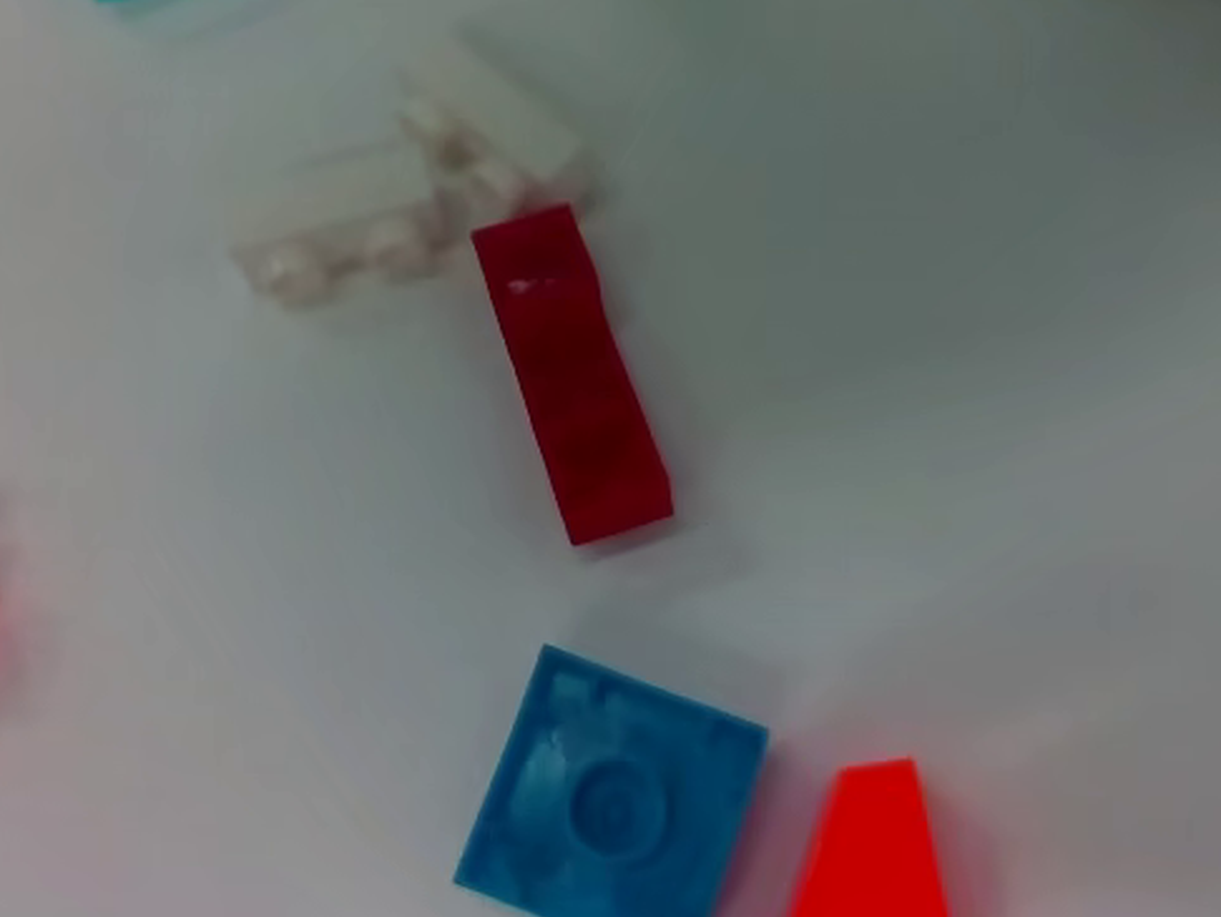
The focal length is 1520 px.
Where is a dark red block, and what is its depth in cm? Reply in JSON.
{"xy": [574, 373], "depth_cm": 22.0}
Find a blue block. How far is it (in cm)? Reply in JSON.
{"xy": [611, 785], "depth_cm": 20.1}
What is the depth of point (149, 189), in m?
0.241
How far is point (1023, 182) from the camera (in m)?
0.236
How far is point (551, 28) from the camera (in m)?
0.250
